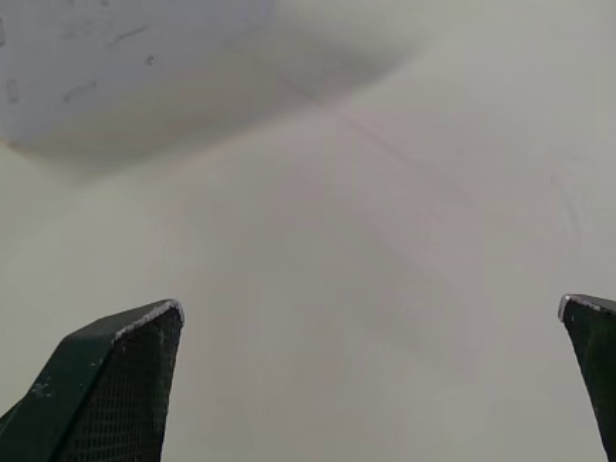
Out of the spot at pixel column 57, row 367 and the spot at pixel column 26, row 103, closest to the camera is the spot at pixel column 57, row 367.
The range from the camera to the organizer @ column 81, row 9 is 24.8 centimeters.
The spot at pixel column 58, row 77 is at a depth of 25.9 centimeters.
Along the camera's viewing axis, the spot at pixel column 312, row 77 is 34.1 centimeters out.
